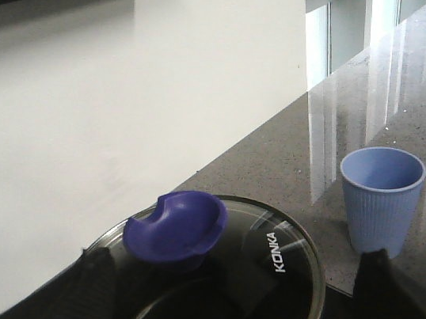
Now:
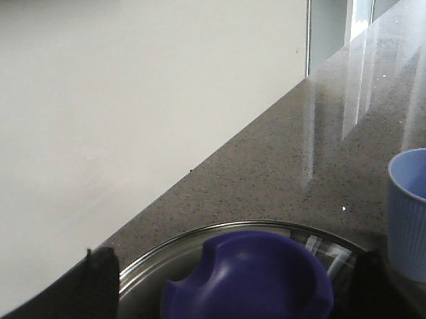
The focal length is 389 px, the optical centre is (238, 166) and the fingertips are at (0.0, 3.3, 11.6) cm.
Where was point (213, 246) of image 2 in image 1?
[164, 199]
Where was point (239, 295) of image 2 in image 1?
[174, 227]
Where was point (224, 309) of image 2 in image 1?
[163, 234]
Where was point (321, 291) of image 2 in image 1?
[219, 221]
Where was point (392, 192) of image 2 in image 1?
[343, 183]
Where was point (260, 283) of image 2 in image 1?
[188, 220]
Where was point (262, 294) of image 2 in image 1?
[188, 226]
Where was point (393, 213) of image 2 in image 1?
[346, 200]
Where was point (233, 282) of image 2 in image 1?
[172, 220]
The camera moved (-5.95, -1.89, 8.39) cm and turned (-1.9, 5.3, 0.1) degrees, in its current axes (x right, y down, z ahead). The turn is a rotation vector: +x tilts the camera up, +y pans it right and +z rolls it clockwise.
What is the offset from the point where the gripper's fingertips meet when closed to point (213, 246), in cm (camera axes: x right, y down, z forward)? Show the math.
Same point in image 1: (164, 199)
Lens distortion: small
With the camera's turn undone = (164, 199) rotated by (1.9, -5.3, -0.1) degrees = (126, 187)
Parallax in x = 126 - 213 = -87 px
Pixels from centre = 126 - 238 = -112 px
Depth = (focal length * move right - pixels from centre * move ahead) / parallax = (389 * (-5.95) - (-112) * 8.39) / (-87) = (-2314.55 - (-939.68)) / (-87) = -1374.87 / (-87) = 15.8 cm
Right of the camera = (x - centre x) * depth / focal length = (213 - 238) * 15.8 / 389 = -1.0 cm
Down from the camera = (y - centre y) * depth / focal length = (246 - 166) * 15.8 / 389 = 3.2 cm
Offset = (right, down, depth) - fingertips = (-1.0, 3.2, 15.8) - (0.0, 3.3, 11.6) = (-1.0, -0.1, 4.2) cm
Is that point where the fingertips would close? no
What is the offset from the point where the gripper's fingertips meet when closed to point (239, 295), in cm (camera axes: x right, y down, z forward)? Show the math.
Same point in image 1: (174, 227)
Lens distortion: small
With the camera's turn undone = (174, 227) rotated by (1.9, -5.3, -0.1) degrees = (137, 215)
Parallax in x = 137 - 239 = -102 px
Pixels from centre = 137 - 238 = -101 px
Depth = (focal length * move right - pixels from centre * move ahead) / parallax = (389 * (-5.95) - (-101) * 8.39) / (-102) = (-2314.55 - (-847.39)) / (-102) = -1467.16 / (-102) = 14.4 cm
Right of the camera = (x - centre x) * depth / focal length = (239 - 238) * 14.4 / 389 = 0.0 cm
Down from the camera = (y - centre y) * depth / focal length = (295 - 166) * 14.4 / 389 = 4.8 cm
Offset = (right, down, depth) - fingertips = (0.0, 4.8, 14.4) - (0.0, 3.3, 11.6) = (0.0, 1.5, 2.8) cm
Is that point where the fingertips would close? no
